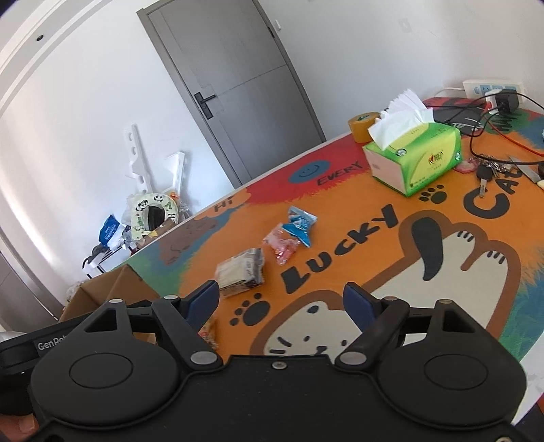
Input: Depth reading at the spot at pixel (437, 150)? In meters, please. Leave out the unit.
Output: 0.278
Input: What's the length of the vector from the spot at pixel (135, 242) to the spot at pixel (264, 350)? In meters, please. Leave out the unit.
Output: 1.729
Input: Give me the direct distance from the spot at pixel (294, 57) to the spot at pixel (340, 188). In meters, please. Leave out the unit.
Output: 1.587
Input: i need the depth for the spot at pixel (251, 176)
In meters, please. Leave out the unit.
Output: 1.970
